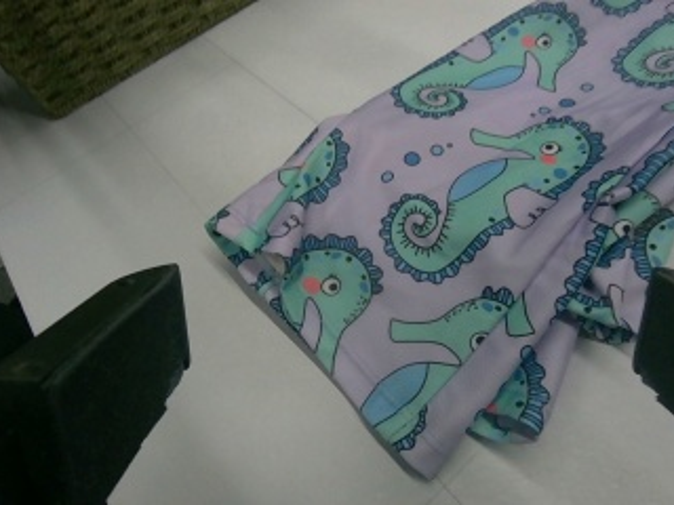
Operator: please estimate depth for the spot at pixel column 590, row 112
[A] 23.0 cm
[B] 13.1 cm
Robot: A
Operator: Give me the range from the camera to the spot at pixel column 384, row 421.
[A] 33.5 cm
[B] 18.2 cm
[C] 61.5 cm
Robot: B
Operator: Depth estimate for the spot at pixel column 354, row 118, please.
[A] 13.4 cm
[B] 24.8 cm
Robot: B
Operator: What's the z-distance of the spot at pixel column 70, row 219 from the camera?
[A] 109.1 cm
[B] 29.4 cm
[C] 56.6 cm
[D] 15.3 cm
Robot: B
Operator: How far back from the lens is the spot at pixel column 365, row 76?
[A] 16.8 cm
[B] 31.3 cm
Robot: B
Operator: Please tell me the depth of the spot at pixel column 578, row 102 as seen from the camera.
[A] 16.3 cm
[B] 24.0 cm
Robot: B
Operator: For this image, determine the depth of the spot at pixel column 215, row 47.
[A] 36.3 cm
[B] 20.5 cm
Robot: A
Operator: need distance the spot at pixel column 384, row 421 to the spot at pixel column 578, row 102
[A] 19.6 cm
[B] 9.8 cm
Robot: A
